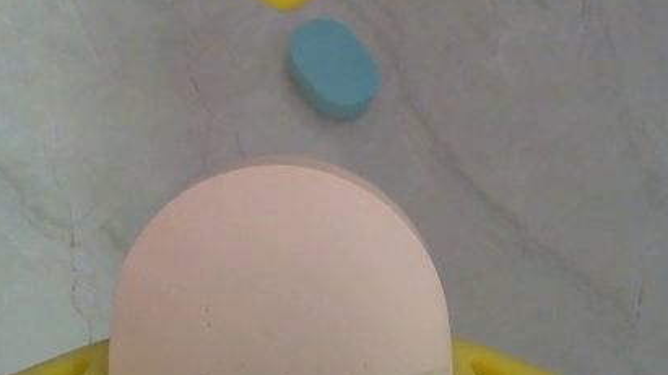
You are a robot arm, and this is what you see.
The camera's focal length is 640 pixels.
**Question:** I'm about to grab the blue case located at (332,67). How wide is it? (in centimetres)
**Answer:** 6.0 centimetres, roughly.

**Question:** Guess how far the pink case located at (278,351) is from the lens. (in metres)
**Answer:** The depth is 0.071 metres.

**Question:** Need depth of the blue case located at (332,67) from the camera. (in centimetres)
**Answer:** About 35.8 centimetres from the camera.

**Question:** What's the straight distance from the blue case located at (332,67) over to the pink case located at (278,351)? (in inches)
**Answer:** Approximately 11.7 inches.

